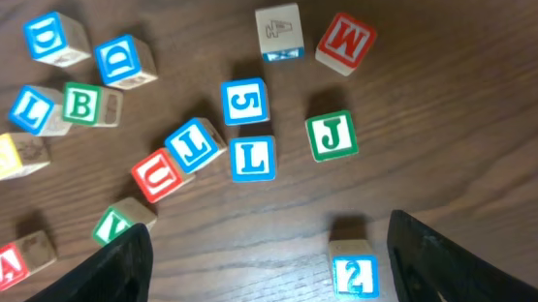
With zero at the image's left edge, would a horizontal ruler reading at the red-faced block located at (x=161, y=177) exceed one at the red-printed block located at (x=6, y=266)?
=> Yes
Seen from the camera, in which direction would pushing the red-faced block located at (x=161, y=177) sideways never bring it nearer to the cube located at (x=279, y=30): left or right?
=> Left
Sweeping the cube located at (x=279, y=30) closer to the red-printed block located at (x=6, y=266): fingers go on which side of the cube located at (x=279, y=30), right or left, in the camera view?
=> Right
